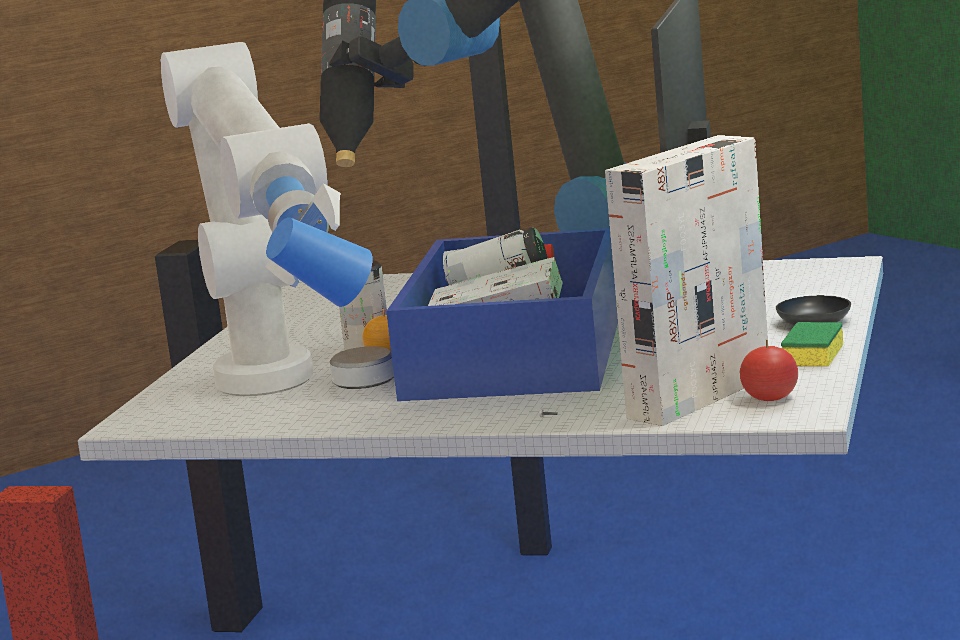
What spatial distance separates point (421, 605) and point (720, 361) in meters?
1.77

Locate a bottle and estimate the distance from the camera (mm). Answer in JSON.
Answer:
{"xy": [346, 79], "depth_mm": 3026}

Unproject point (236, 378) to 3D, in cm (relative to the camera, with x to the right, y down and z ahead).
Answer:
(-32.1, 7.7, 246.7)

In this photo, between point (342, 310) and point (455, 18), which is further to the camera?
point (455, 18)

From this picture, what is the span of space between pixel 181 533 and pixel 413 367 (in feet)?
7.22

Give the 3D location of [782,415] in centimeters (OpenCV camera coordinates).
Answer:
(35.3, 11.1, 218.1)

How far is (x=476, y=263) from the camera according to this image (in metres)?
2.50

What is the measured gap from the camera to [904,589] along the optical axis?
372.2 cm

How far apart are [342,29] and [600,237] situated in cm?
66.5

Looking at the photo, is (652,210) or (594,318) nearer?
(652,210)

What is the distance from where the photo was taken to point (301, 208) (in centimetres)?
214.3

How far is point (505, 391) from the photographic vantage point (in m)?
2.36

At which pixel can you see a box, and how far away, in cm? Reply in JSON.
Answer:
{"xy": [686, 274], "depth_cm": 218.4}

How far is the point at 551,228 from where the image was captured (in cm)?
582.3

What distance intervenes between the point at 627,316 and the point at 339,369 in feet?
1.49

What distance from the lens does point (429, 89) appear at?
18.031 ft

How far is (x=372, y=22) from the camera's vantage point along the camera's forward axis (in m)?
3.10

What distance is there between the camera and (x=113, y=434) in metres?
2.37

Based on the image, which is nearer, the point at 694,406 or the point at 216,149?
the point at 694,406
